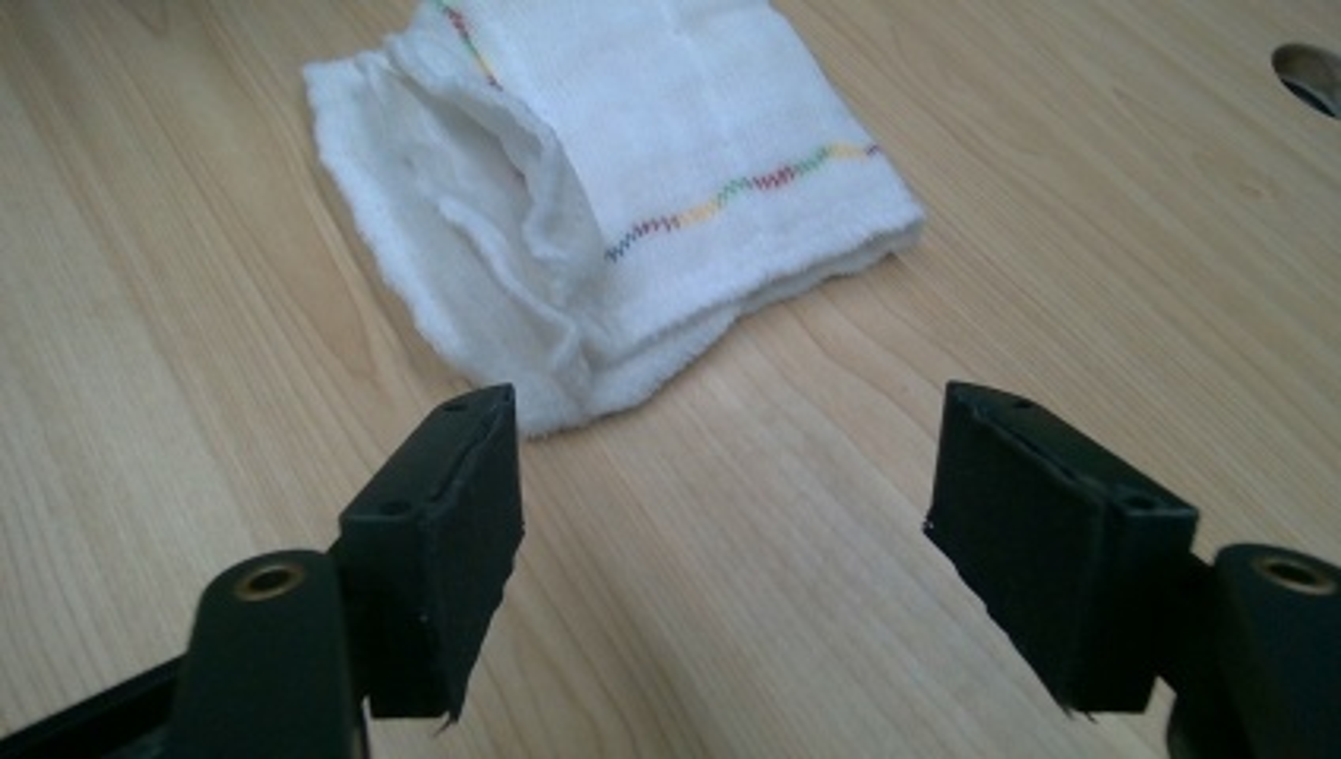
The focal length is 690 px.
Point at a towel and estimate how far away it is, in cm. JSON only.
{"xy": [602, 159], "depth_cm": 18.9}
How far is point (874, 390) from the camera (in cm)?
19.3
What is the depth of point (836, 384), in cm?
19.2
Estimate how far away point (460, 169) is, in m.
0.179
